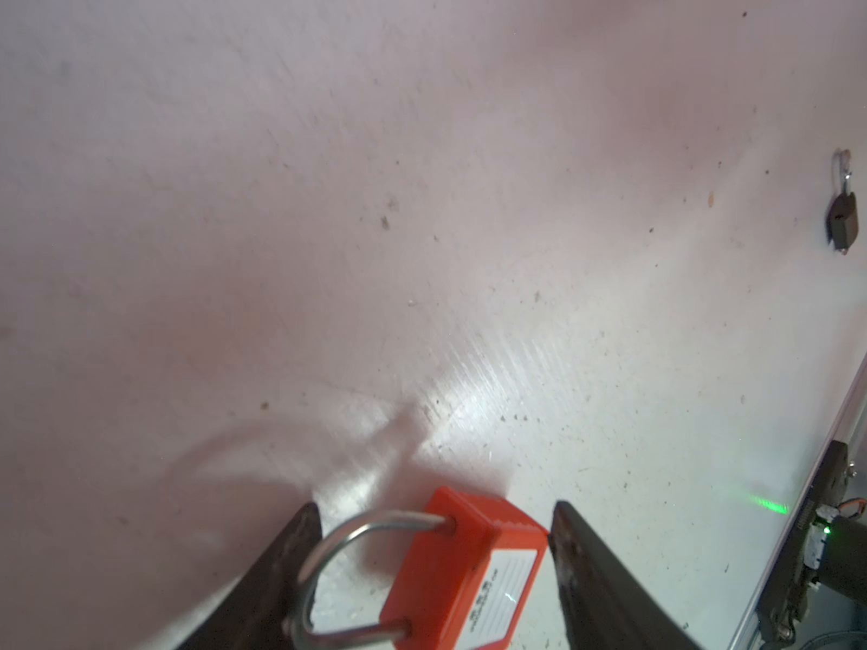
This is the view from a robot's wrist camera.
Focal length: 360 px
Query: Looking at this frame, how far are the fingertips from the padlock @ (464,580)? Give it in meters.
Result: 0.015 m.
